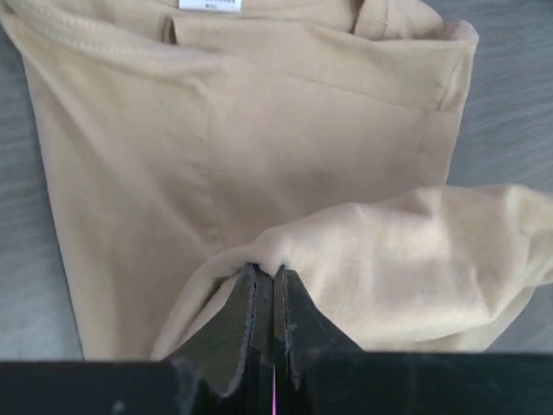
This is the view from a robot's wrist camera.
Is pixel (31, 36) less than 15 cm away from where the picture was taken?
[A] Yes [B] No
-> [B]
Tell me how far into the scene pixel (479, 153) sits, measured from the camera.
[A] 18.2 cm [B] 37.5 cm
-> [B]
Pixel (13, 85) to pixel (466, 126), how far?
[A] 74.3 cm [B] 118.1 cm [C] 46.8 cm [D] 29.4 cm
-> [D]
